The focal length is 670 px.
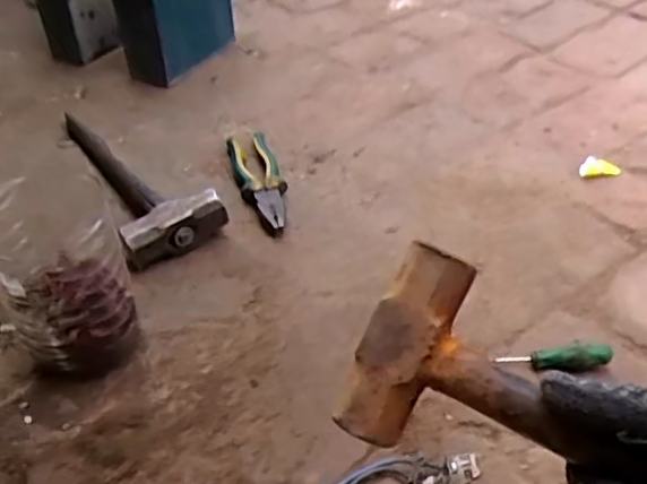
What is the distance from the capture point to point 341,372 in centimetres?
60.4

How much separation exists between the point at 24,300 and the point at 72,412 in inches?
4.17

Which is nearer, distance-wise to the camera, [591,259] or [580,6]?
[591,259]

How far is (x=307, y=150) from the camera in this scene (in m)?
0.866

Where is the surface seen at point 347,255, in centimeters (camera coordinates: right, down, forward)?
(2.6, 1.4, 71.3)

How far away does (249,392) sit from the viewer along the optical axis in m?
0.586

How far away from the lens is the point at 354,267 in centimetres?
70.0

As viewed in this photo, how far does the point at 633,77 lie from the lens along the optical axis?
1016 millimetres

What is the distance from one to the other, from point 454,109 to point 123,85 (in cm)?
48.5

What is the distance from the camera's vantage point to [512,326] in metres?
0.639

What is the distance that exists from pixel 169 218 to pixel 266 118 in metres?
0.282

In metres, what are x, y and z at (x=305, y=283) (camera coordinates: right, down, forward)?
(-0.018, 0.042, 0.680)

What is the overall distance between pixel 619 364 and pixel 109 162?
615mm

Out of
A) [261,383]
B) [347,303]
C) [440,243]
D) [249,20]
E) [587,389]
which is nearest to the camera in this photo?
[587,389]

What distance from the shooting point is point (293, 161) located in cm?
85.3

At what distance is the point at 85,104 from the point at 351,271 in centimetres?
53.5

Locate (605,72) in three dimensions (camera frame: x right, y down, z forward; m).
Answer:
(0.431, -0.258, 1.029)

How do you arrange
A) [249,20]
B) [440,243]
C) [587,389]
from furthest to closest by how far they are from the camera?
1. [249,20]
2. [440,243]
3. [587,389]

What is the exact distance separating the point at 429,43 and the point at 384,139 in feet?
1.012

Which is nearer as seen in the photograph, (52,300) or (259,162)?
(52,300)

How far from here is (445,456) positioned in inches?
20.87

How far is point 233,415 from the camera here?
22.42 inches

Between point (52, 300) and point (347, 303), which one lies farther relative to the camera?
point (347, 303)
